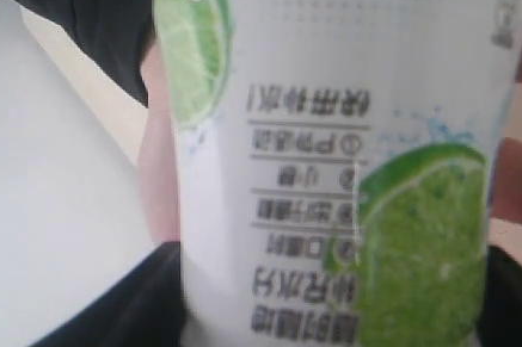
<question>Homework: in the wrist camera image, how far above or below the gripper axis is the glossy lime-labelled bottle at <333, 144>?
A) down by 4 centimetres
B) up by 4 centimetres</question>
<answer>B</answer>
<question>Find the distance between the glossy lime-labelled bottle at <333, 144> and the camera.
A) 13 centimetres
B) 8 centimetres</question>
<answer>B</answer>
